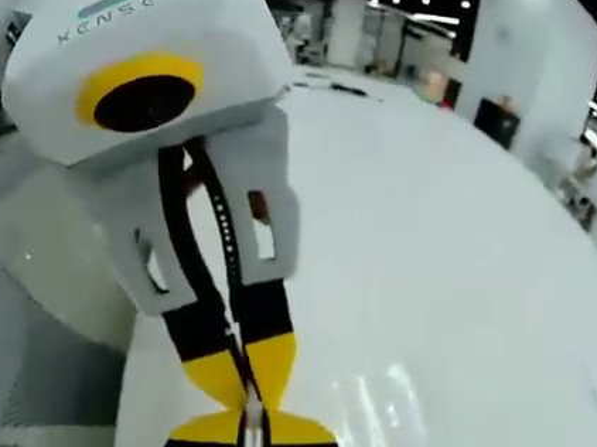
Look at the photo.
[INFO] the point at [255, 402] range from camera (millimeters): 110
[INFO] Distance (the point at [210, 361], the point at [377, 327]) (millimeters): 177
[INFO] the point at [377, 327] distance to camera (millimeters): 248
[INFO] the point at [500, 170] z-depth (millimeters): 674
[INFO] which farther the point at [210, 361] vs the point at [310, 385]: point at [310, 385]
